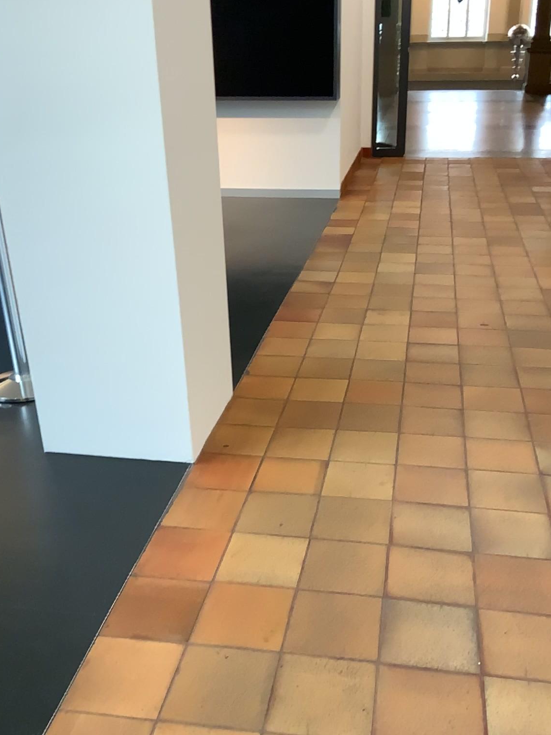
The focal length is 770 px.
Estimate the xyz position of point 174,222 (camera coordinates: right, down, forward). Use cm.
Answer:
(-35, -50, 272)

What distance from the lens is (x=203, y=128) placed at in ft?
9.33

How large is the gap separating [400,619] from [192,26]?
2.03 meters

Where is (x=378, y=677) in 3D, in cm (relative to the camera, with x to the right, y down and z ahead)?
(25, 77, 188)

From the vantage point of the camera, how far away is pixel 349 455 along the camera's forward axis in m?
2.91

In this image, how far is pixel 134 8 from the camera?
2.28 meters

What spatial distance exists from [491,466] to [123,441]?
1356 millimetres

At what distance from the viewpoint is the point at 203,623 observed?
2.09 m

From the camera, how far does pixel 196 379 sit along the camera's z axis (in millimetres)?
2968

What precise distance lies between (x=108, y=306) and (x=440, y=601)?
1446 mm

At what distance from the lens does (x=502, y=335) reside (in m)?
4.00

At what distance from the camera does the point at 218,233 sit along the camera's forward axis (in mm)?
3070

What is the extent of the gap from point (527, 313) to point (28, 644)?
3.24m

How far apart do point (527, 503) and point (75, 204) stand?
5.87 feet

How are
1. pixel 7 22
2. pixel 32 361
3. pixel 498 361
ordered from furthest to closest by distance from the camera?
pixel 498 361 → pixel 32 361 → pixel 7 22

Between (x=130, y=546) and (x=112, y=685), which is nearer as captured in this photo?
(x=112, y=685)

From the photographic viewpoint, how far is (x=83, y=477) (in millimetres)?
2829

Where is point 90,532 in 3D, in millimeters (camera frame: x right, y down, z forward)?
(-597, 533, 2504)

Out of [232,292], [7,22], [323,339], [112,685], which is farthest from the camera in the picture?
[232,292]

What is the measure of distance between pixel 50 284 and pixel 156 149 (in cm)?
61

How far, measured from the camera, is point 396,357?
376 cm

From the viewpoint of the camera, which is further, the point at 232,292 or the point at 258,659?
the point at 232,292

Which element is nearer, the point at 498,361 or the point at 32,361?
the point at 32,361
